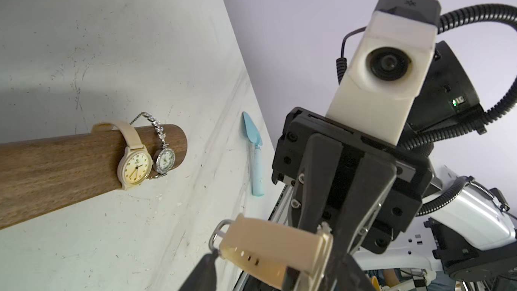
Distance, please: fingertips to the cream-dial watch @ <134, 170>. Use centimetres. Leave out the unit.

19.5

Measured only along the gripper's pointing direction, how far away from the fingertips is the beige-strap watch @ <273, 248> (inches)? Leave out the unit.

0.4

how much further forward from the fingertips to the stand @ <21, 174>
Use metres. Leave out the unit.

0.071

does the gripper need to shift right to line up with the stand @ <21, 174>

No.

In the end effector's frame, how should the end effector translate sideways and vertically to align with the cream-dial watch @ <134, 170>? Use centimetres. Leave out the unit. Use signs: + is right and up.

(-13.5, -5.5)

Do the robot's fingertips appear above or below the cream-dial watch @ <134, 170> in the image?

Below.

